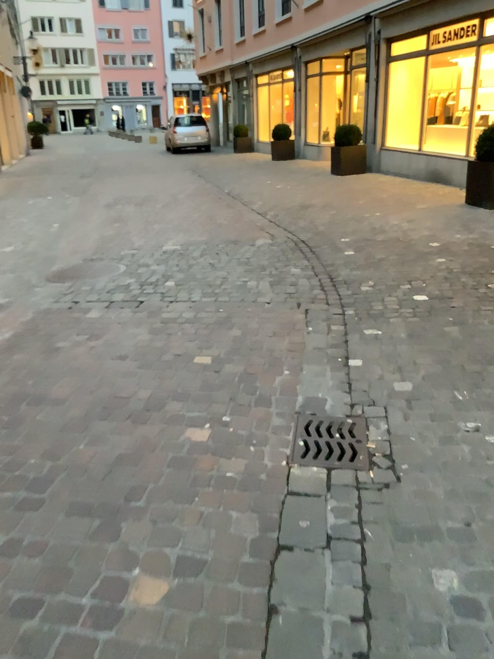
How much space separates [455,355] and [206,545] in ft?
6.42

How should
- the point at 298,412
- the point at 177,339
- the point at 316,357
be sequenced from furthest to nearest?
the point at 177,339, the point at 316,357, the point at 298,412

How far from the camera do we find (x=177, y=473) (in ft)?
7.00

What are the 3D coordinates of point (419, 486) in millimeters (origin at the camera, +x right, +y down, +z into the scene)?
(643, 609, 2035)

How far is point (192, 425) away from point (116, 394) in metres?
0.51

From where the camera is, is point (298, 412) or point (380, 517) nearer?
point (380, 517)

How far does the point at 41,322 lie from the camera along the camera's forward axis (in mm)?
3836

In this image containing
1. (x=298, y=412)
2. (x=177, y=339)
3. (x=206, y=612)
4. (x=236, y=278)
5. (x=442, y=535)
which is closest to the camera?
(x=206, y=612)

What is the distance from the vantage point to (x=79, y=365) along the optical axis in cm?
309

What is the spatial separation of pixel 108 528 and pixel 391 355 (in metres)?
1.92

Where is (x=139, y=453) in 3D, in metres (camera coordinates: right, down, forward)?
(-0.44, 0.54, 2.27)

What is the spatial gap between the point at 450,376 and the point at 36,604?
2.19 meters

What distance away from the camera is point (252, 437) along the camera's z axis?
2387 millimetres

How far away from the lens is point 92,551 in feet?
5.72

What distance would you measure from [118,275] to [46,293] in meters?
0.65

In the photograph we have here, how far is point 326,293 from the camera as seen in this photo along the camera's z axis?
14.1 feet

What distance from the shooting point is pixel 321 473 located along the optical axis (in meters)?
2.15

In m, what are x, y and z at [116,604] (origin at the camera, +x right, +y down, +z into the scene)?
(-0.37, 0.79, 1.54)

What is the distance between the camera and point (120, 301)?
4.20 m

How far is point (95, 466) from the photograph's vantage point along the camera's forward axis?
7.17 feet

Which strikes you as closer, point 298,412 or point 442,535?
point 442,535

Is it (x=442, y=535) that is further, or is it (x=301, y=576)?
(x=442, y=535)

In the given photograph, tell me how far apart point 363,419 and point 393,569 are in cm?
92
